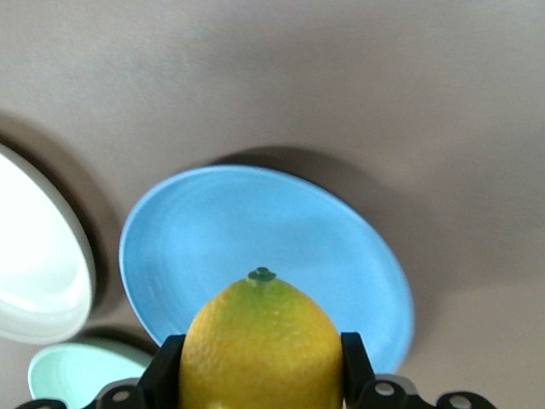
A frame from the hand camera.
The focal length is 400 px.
depth margin the point at x=102, y=279 over the point at x=135, y=121 (millimeters): 80
depth margin the point at x=22, y=65 over the point at x=234, y=375 (millimeters): 158
depth margin the point at x=23, y=278 over the point at x=142, y=193 (millimeters): 71
lens-to-point at x=2, y=6 distance (millimeters): 260
3D distance between the point at x=23, y=278 and the point at x=135, y=121 (millimeters): 202
the point at x=22, y=65 ↔ the point at x=142, y=193 distance (millimeters): 116
